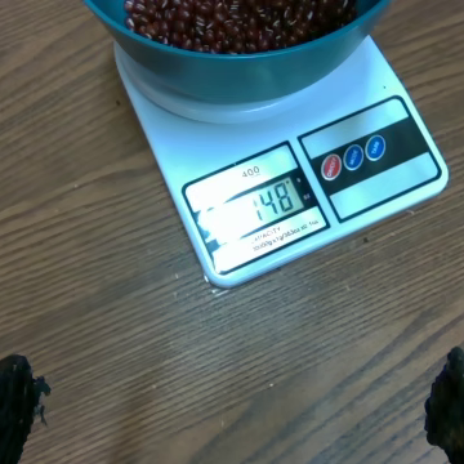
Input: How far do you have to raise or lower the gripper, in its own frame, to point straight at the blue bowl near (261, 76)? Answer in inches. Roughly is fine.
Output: Move the gripper 2 in up.
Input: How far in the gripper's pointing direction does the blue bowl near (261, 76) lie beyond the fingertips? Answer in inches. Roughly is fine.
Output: Something like 5 in.
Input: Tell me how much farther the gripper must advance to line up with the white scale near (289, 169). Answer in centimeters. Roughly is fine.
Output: About 16 cm along the axis.
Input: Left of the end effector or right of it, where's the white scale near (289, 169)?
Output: That's right.
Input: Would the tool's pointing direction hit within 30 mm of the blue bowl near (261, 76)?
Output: no
